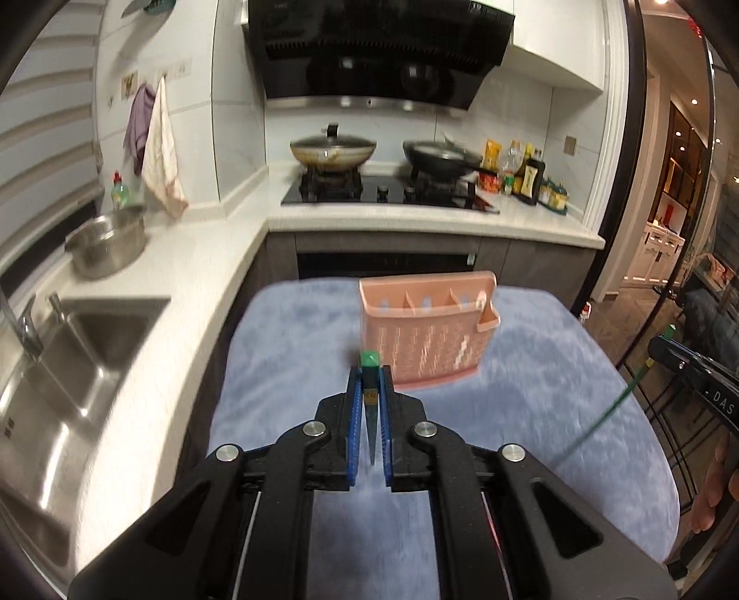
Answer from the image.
<question>Is point (x=503, y=160) or point (x=431, y=143) the nearer one?
1. point (x=503, y=160) 2. point (x=431, y=143)</question>
<answer>2</answer>
<question>Estimate the distance between the camera and point (x=299, y=118).
1. 0.626 m 2. 1.071 m</question>
<answer>2</answer>
<question>Of point (x=280, y=403) and point (x=470, y=507), which is a longer way from the camera?
1. point (x=470, y=507) 2. point (x=280, y=403)</question>
<answer>2</answer>
<question>Camera-to-point (x=557, y=289) range?
1. 0.597 m 2. 1.057 m</question>
<answer>2</answer>
<question>distance camera point (x=285, y=69)
1. 0.807 m 2. 0.418 m</question>
<answer>1</answer>
<question>I'm wondering how far point (x=431, y=143) is from point (x=470, y=507).
1. 0.860 m 2. 1.214 m</question>
<answer>2</answer>
